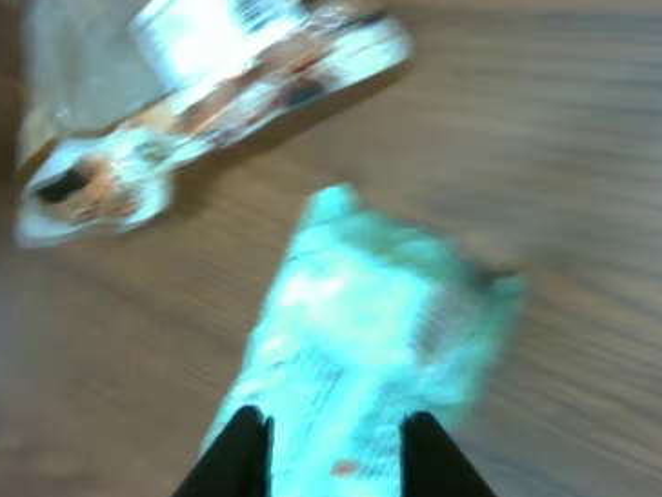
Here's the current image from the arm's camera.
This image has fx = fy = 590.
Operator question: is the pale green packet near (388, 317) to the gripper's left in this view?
nope

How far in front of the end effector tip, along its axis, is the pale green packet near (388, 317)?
9.4 centimetres

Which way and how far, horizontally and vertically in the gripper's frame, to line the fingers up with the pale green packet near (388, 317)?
right 1.1 centimetres, then down 3.9 centimetres

